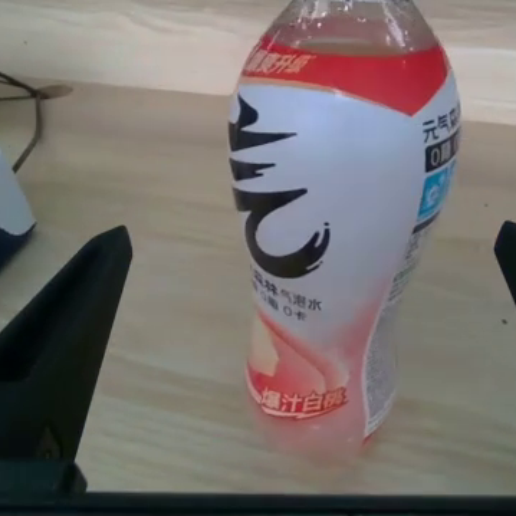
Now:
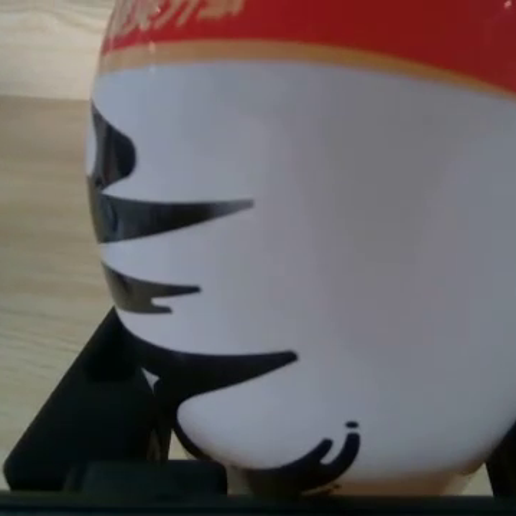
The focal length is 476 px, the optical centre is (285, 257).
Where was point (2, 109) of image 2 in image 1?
[76, 93]
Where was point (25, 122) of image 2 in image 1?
[97, 105]
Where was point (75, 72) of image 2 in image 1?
[140, 64]
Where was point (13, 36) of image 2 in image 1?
[90, 32]
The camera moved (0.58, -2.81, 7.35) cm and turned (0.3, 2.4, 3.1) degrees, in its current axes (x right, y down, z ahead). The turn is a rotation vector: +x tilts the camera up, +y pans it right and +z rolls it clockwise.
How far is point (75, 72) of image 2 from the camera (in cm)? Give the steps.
Match in image 1: (140, 64)
Lens distortion: small
With the camera's turn undone = (140, 64) rotated by (-0.3, -2.4, -3.1) degrees = (108, 73)
Disparity in x = 108 − 75 = 33 px
Pixels from centre = 108 − 285 = -177 px
Depth = (focal length × move right − pixels from centre × move ahead) ÷ disparity = (476 × 0.58 − (-177) × 7.35) ÷ 33 = (276.08 − (-1300.95)) ÷ 33 = 1577.03 ÷ 33 = 47.8 cm
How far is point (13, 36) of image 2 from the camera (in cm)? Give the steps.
Match in image 1: (90, 32)
Lens distortion: small
With the camera's turn undone = (90, 32) rotated by (-0.3, -2.4, -3.1) degrees = (55, 42)
Disparity in x = 55 − 13 = 42 px
Pixels from centre = 55 − 285 = -230 px
Depth = (focal length × move right − pixels from centre × move ahead) ÷ disparity = (476 × 0.58 − (-230) × 7.35) ÷ 42 = (276.08 − (-1690.5)) ÷ 42 = 1966.58 ÷ 42 = 46.8 cm
